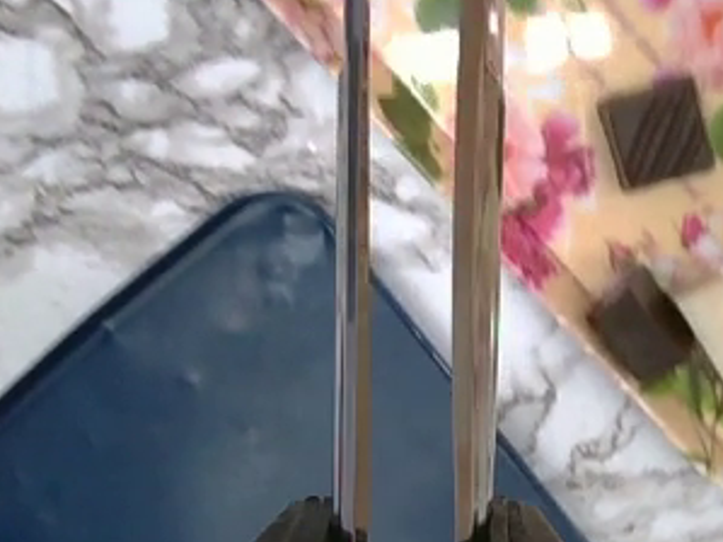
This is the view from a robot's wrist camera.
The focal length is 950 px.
Operator: What is the depth value of the point at x=252, y=342? (in centimeters) No need to be exact. Use a full sentence.
Robot: The distance between the lens and the point at x=252, y=342 is 31 cm.
Operator: Depth difference? the point at x=68, y=71 vs. the point at x=680, y=228. (in centimeters) No need to be exact. Use a full sentence.
Robot: The depth offset of the point at x=68, y=71 relative to the point at x=680, y=228 is 4 cm.
Operator: Estimate the camera's range to the point at x=61, y=199. (in centimeters) No need to be exact. Use a full sentence.
Robot: In this image, the depth of the point at x=61, y=199 is roughly 32 cm.
Operator: i need the depth for the point at x=155, y=238
(in centimeters) No need to be exact. Use a full sentence.
Robot: The distance between the lens and the point at x=155, y=238 is 31 cm.
Operator: How far from the camera would you say the point at x=305, y=49 is? (in centimeters) No need to be exact. Use a full sentence.
Robot: The point at x=305, y=49 is at a depth of 29 cm.
Operator: Find the depth of the point at x=402, y=165. (in centimeters) No need to be exact. Use a full sentence.
Robot: The camera is separated from the point at x=402, y=165 by 29 cm.
